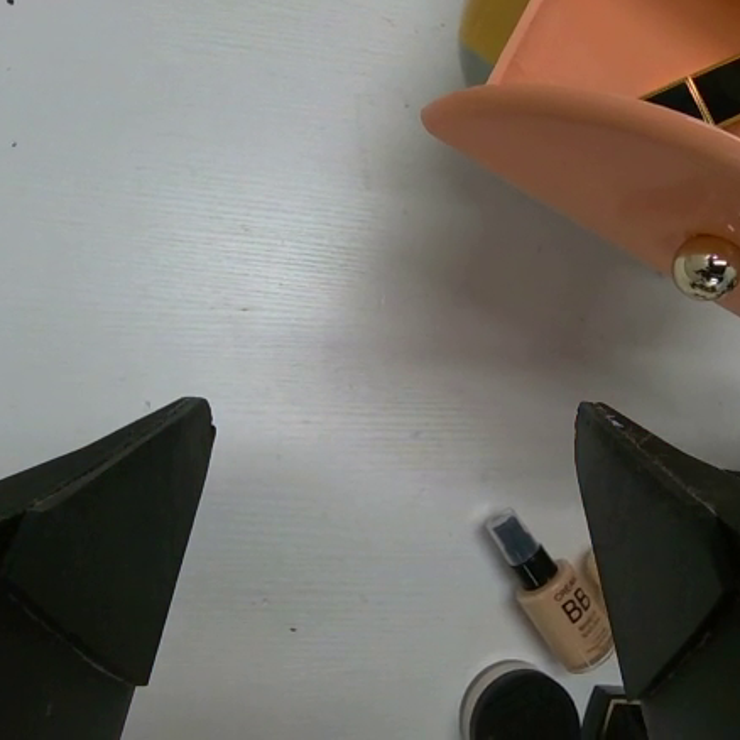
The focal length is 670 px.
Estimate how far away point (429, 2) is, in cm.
44.7
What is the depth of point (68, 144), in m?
0.374
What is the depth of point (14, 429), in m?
0.343
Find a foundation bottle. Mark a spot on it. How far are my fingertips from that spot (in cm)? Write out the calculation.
Where the fingertips would meet: pixel (389, 415), depth: about 14.9 cm
Foundation bottle: pixel (555, 595), depth: about 36.5 cm
Forward = object depth - fingertip depth = 36.5 - 14.9 = 21.6 cm
Right of the fingertips: about 8.4 cm
Down from the fingertips: about 12.4 cm
Distance = sqrt(forward^2 + right^2 + down^2) = sqrt(21.6^2 + 8.4^2 + 12.4^2) = 26.3 cm
